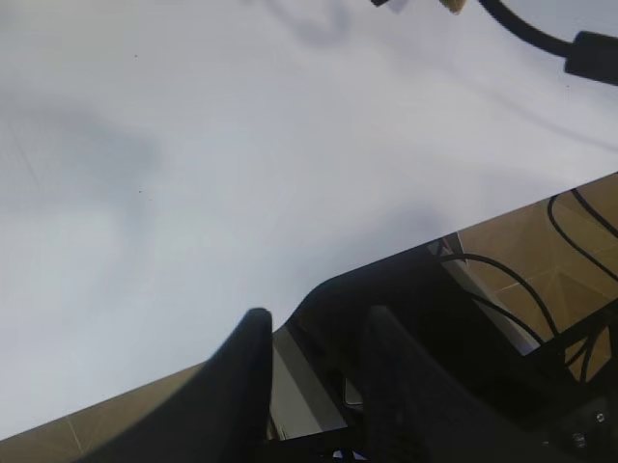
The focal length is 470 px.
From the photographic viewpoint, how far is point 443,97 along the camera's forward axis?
1.186 ft

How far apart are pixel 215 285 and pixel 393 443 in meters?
0.27

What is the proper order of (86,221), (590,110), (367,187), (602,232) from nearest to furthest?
(86,221) < (367,187) < (590,110) < (602,232)

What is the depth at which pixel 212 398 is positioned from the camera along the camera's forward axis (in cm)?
7.8

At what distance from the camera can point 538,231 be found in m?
1.29

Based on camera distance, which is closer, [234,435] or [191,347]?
[234,435]

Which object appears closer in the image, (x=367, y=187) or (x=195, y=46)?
(x=195, y=46)

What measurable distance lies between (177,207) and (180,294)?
2.45 inches

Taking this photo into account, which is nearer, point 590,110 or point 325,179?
point 325,179

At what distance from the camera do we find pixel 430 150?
1.196ft

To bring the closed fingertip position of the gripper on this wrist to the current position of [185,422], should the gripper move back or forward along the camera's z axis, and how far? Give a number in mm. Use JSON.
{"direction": "back", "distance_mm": 49}

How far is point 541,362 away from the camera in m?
0.52

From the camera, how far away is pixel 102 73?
1.023ft

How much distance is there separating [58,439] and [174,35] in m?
1.01

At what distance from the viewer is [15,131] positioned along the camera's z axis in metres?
0.30

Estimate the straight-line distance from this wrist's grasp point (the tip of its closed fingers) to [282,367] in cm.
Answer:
74.0

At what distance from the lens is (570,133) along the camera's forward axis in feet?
1.27

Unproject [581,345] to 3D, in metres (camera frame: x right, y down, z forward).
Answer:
(0.289, 0.138, 0.508)

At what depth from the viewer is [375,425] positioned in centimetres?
10.5

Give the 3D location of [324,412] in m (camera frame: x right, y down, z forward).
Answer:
(0.022, 0.287, 0.697)

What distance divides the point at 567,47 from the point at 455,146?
0.395ft

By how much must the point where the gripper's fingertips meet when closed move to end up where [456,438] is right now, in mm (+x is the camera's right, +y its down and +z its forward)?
(18, -1, -54)

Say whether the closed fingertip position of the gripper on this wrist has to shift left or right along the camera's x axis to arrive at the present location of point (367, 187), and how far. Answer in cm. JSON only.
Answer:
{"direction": "right", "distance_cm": 4.1}

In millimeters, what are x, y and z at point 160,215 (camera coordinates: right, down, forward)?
(-103, 0, 329)

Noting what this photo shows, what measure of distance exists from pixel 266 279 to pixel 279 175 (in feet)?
0.25

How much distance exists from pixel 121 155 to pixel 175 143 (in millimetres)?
36

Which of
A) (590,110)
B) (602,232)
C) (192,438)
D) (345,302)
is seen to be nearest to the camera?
(192,438)
